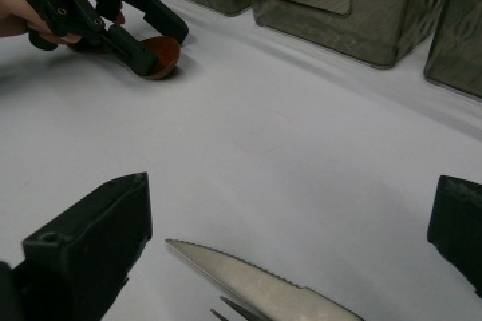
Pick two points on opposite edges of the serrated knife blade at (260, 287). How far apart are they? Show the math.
True size ≈ 1.5 cm
Opposite edges: (253, 305), (267, 272)
Apparent size = √((267 − 253)² + (305 − 272)²) = 36 px
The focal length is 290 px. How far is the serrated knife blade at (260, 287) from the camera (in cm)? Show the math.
Distance = focal length × true size / apparent size = 290 × 1.5 / 36 = 12.1 cm
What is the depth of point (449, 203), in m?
0.078
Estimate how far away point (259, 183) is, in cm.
16.4
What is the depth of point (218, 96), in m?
0.221
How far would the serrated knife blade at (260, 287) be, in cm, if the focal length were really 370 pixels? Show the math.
Distance = focal length × true size / apparent size = 370 × 1.5 / 36 = 15.4 cm
